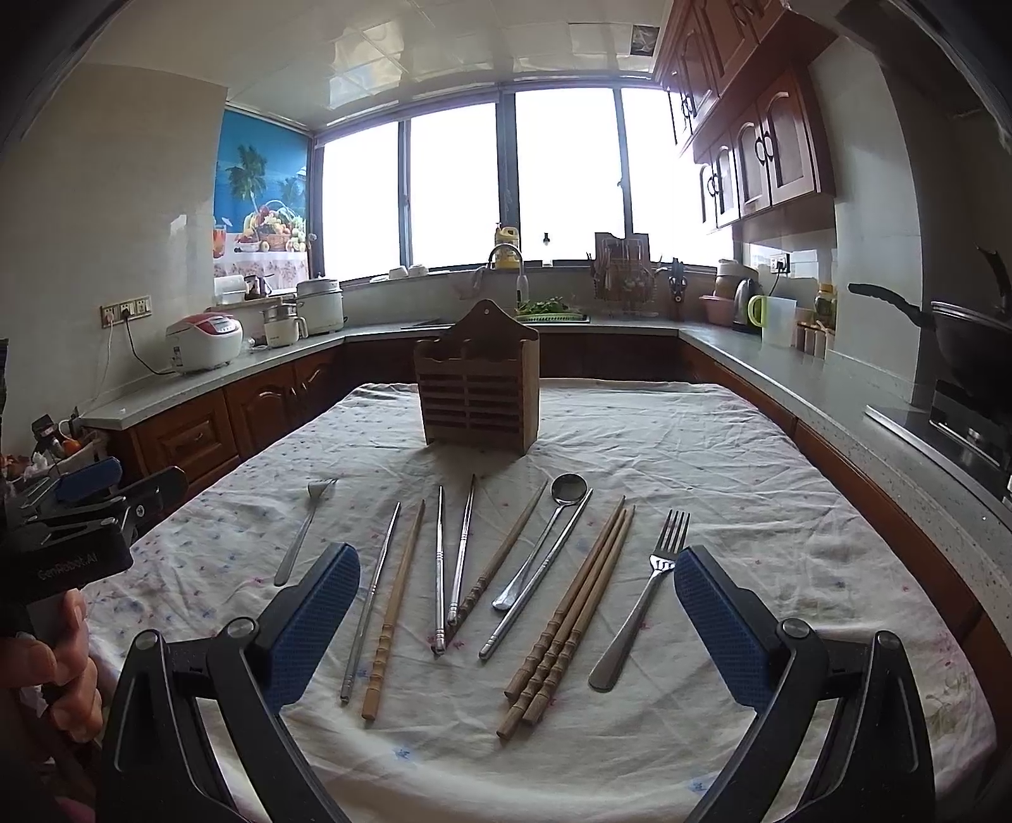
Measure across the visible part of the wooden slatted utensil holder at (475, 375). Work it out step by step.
Physical size ≈ 19.0 cm
Opposite edges: (475, 445), (477, 302)
Apparent size = √((477 − 475)² + (445 − 302)²) = 143 px
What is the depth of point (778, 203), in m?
0.838
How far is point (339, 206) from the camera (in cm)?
210.5
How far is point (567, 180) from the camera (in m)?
1.855
